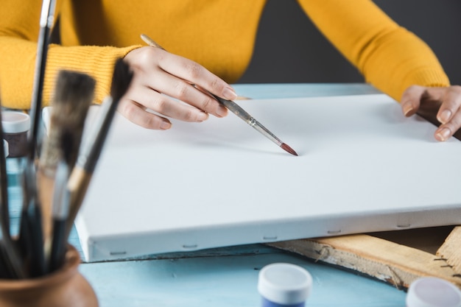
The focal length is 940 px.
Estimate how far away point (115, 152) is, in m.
0.85
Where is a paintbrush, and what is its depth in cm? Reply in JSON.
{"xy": [96, 140], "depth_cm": 56.5}
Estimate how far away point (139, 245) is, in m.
0.71
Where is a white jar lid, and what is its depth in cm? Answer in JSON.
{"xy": [284, 283], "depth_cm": 62.7}
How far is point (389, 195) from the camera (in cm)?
78.9
